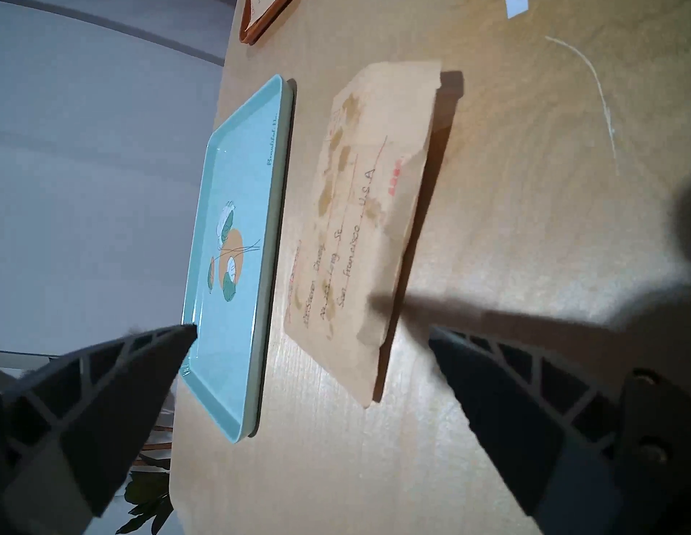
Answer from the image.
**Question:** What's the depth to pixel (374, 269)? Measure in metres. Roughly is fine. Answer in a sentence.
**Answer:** From the viewpoint of this photo, pixel (374, 269) is 0.17 m away.

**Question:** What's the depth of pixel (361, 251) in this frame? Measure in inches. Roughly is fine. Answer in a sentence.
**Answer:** In camera coordinates, pixel (361, 251) has a depth of 7 in.

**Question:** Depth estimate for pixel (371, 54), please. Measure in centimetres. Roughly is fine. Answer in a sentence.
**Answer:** The depth of pixel (371, 54) is 23 cm.

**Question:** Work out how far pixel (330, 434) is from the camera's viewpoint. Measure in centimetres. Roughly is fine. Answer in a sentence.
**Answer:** Relative to the camera, pixel (330, 434) sits at a depth of 22 cm.

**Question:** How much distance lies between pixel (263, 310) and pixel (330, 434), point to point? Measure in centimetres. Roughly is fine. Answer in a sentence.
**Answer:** The distance from pixel (263, 310) to pixel (330, 434) is 12 cm.

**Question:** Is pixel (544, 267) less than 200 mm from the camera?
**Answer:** yes

